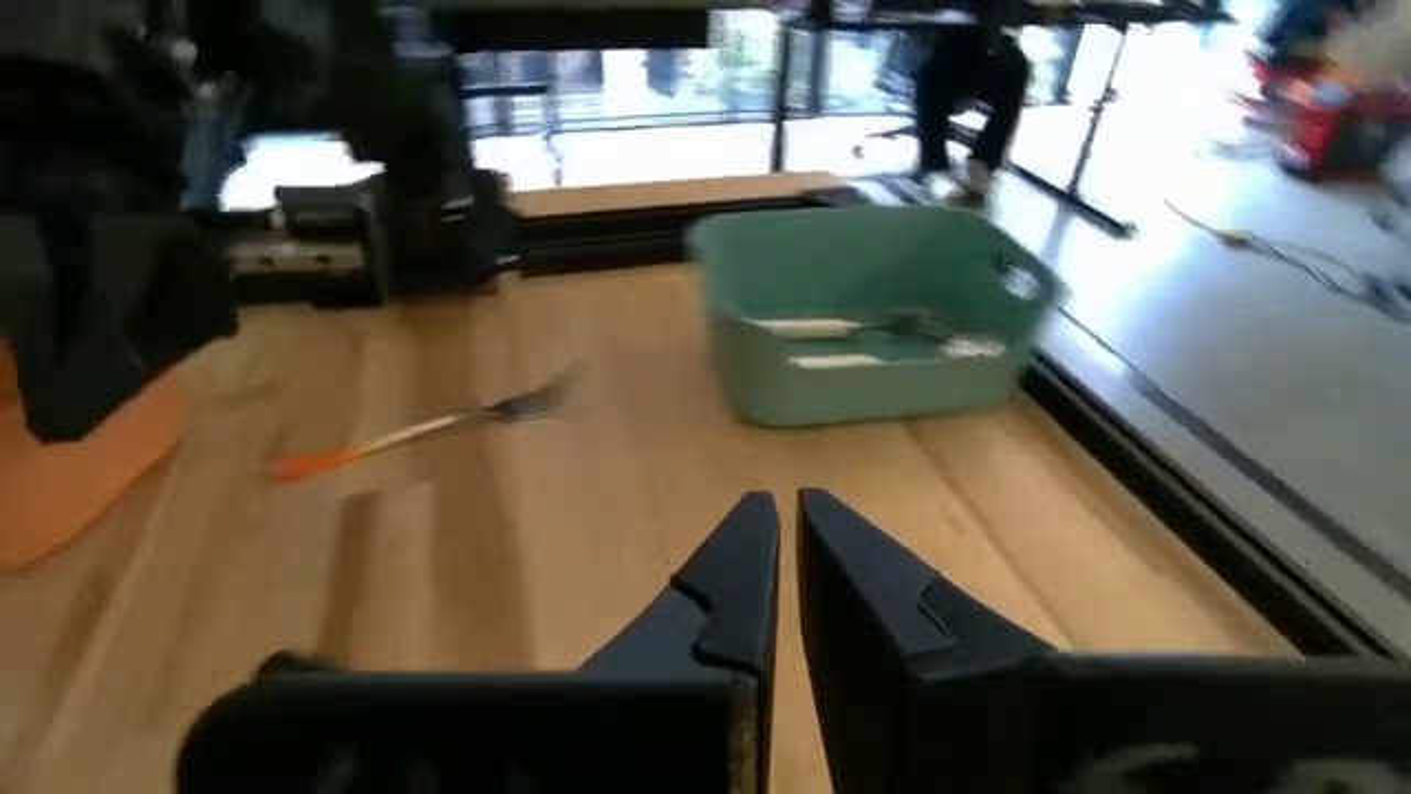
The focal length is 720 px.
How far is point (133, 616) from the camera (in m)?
0.302
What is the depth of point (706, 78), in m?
3.234
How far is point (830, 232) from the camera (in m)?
0.485
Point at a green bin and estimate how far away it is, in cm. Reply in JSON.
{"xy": [849, 261], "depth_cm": 49.8}
